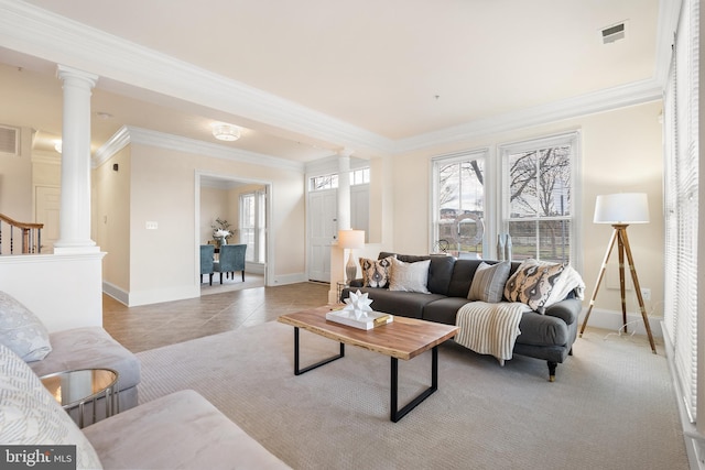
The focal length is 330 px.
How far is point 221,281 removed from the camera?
722 centimetres

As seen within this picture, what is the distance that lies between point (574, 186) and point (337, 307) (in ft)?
11.1

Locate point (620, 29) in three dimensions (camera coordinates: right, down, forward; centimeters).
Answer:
(221, -170, 272)

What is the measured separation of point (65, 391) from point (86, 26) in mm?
2832

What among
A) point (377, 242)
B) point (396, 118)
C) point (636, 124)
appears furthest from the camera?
point (377, 242)

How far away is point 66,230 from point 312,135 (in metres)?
2.90

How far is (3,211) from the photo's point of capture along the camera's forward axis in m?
5.00

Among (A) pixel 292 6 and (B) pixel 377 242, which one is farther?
(B) pixel 377 242

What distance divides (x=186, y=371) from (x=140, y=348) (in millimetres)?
916

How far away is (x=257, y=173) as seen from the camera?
6.73m

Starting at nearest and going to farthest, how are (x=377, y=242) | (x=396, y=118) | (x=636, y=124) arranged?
1. (x=636, y=124)
2. (x=396, y=118)
3. (x=377, y=242)

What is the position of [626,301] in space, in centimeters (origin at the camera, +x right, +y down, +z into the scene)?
(313, 76, 378)

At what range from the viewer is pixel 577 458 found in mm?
1634

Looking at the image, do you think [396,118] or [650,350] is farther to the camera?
[396,118]

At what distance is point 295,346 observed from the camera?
258cm

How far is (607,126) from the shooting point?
12.8ft

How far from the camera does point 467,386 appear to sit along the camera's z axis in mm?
2377

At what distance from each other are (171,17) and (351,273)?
3.08 meters

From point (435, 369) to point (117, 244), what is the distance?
18.5ft

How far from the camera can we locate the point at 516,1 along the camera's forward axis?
2432mm

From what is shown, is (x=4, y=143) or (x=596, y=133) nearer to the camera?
(x=596, y=133)

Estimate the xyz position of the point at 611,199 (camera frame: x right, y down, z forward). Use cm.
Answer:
(254, -35, 324)

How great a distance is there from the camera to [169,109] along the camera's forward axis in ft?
14.2
